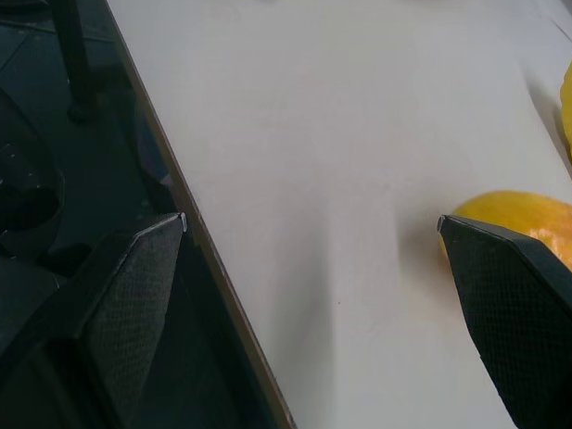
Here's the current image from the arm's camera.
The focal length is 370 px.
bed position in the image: No bed in view.
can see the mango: Yes.
